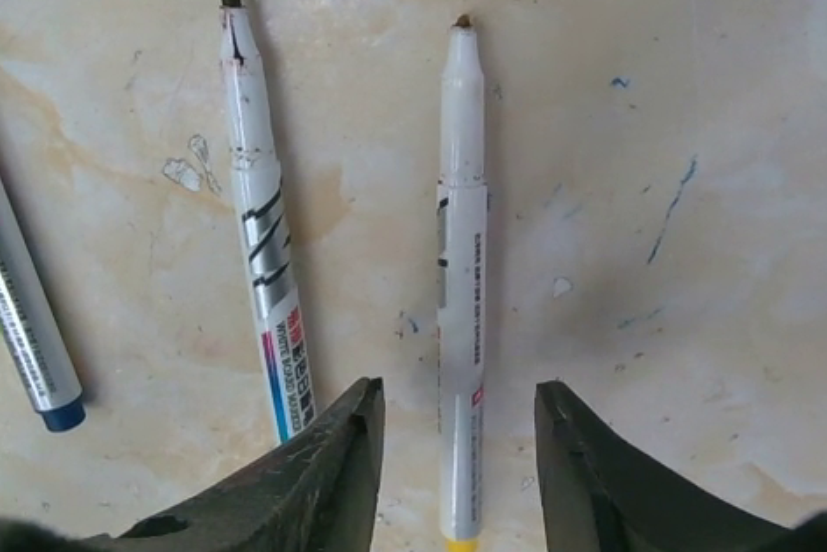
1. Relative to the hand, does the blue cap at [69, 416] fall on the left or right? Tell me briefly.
Hmm, left.
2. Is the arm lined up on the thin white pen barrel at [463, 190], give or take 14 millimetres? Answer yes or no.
no
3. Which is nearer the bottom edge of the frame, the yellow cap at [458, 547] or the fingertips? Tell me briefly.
The yellow cap at [458, 547] is nearer the bottom of the frame than the fingertips.
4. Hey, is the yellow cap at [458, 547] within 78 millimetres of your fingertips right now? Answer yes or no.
yes
